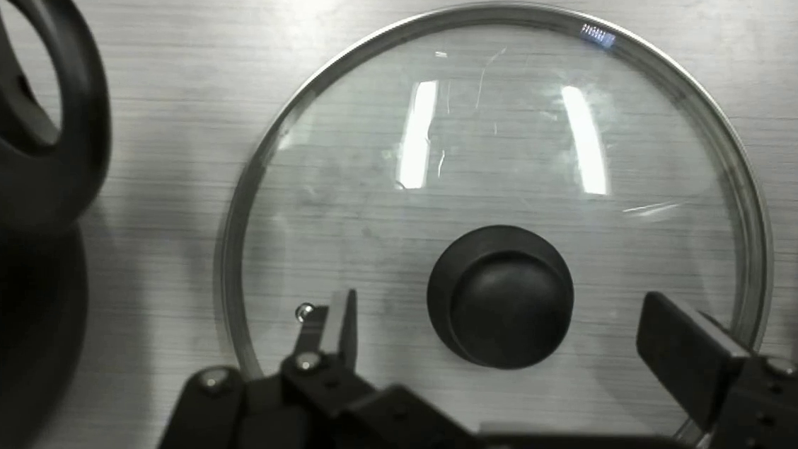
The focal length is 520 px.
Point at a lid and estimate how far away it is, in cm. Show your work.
Location: (497, 178)
Edge pixels: (253, 155), (771, 278)
Apparent size = √((771 - 253)² + (278 - 155)²) = 532 px
Actual size ≈ 25.1 cm
Distance = focal length × actual size / apparent size = 520 × 25.1 / 532 = 24.5 cm
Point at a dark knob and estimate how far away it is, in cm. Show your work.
Location: (500, 290)
Edge pixels: (430, 280), (571, 312)
Apparent size = √((571 - 430)² + (312 - 280)²) = 145 px
Actual size ≈ 5.9 cm
Distance = focal length × actual size / apparent size = 520 × 5.9 / 145 = 21.2 cm
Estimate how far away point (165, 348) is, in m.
0.264
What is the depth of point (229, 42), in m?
0.242
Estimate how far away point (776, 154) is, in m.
0.241
